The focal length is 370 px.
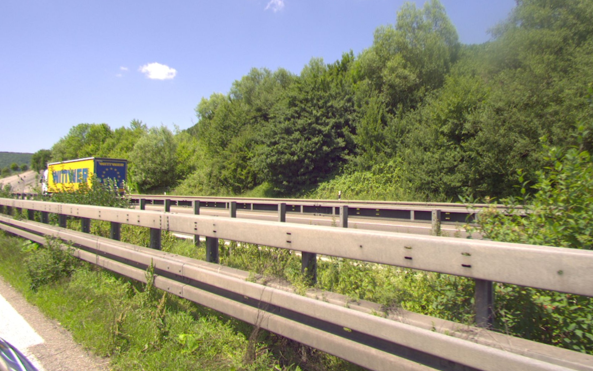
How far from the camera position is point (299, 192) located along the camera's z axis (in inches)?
1297

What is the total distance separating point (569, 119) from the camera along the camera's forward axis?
1885 centimetres

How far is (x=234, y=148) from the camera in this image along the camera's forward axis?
128 feet

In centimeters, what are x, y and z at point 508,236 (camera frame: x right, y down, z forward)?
(207, 48, 354)

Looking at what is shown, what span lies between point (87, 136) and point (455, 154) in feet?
241

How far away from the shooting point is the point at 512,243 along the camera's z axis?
9.63 m

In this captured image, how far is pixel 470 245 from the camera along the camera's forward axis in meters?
9.35

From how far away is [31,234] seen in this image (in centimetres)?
742

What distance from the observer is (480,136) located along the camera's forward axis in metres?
20.4

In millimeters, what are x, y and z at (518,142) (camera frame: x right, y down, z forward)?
(12509, -2347, 20287)

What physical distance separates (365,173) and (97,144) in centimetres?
6101

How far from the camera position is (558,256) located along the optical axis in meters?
7.69

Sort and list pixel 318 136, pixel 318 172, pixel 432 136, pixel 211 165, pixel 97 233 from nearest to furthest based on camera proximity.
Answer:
pixel 97 233 → pixel 432 136 → pixel 318 136 → pixel 318 172 → pixel 211 165

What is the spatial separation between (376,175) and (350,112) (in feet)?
22.6

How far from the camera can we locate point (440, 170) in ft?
75.5

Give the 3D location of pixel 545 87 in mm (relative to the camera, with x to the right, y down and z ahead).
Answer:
(13580, -5181, 19543)

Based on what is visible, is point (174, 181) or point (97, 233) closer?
point (97, 233)

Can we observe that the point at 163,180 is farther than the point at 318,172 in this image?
Yes

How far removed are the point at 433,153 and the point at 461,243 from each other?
51.8ft

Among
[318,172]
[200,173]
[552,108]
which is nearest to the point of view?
[552,108]

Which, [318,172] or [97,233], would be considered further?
[318,172]

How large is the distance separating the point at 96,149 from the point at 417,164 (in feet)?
215

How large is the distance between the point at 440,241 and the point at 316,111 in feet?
73.6
